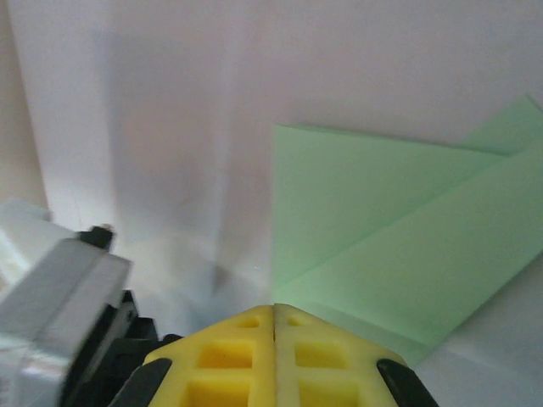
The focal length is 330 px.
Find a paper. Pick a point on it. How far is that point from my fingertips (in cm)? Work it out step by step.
Where the fingertips would meet: pixel (274, 322), depth: about 9.4 cm
Paper: pixel (413, 258), depth: about 9.3 cm
Ahead = object depth - fingertip depth = 9.3 - 9.4 = -0.1 cm
Right of the fingertips: about 3.9 cm
Down from the fingertips: about -1.8 cm
Straight-line distance = sqrt(ahead^2 + right^2 + down^2) = sqrt((-0.1)^2 + 3.9^2 + (-1.8)^2) = 4.3 cm
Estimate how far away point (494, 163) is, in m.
0.075
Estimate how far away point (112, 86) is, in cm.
23.8
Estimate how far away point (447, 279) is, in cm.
8.7
